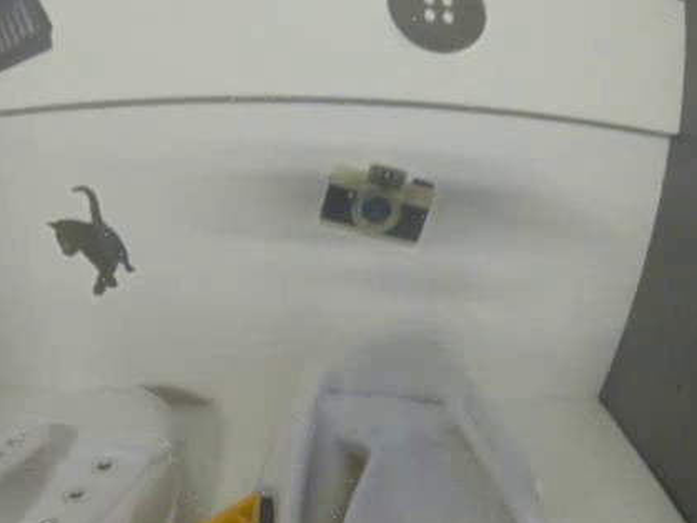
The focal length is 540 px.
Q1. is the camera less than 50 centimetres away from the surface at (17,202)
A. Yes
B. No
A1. A. Yes

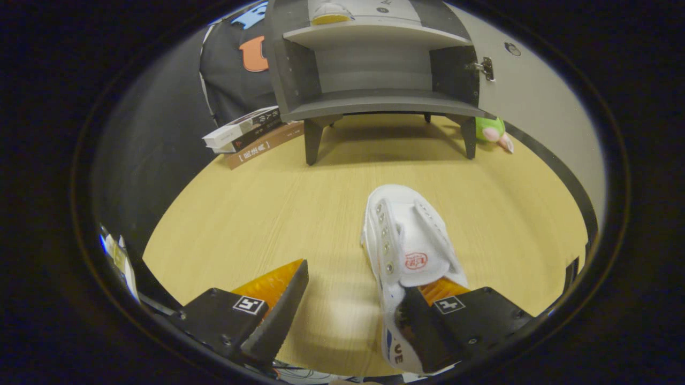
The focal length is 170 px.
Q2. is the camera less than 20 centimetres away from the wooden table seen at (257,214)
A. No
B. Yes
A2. A. No

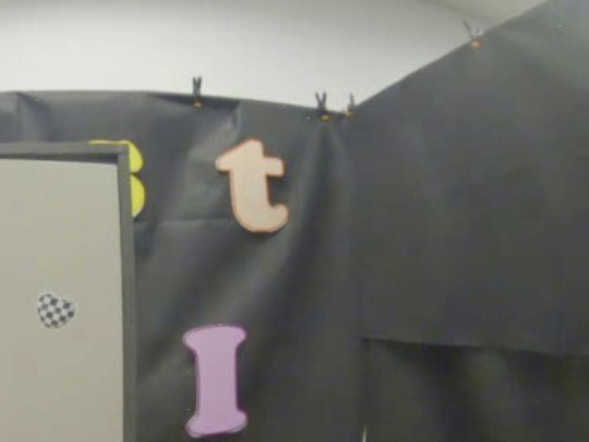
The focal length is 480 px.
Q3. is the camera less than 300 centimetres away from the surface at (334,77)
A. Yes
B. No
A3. A. Yes

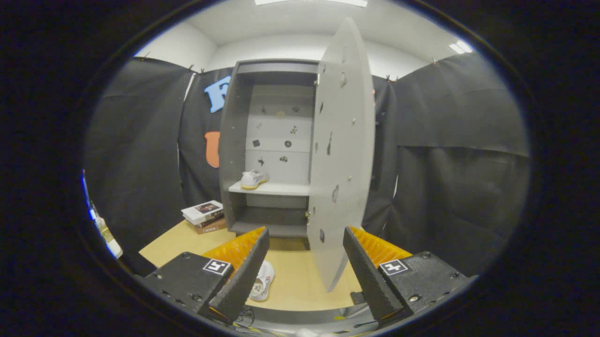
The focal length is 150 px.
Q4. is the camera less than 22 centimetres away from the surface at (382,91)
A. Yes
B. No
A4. B. No

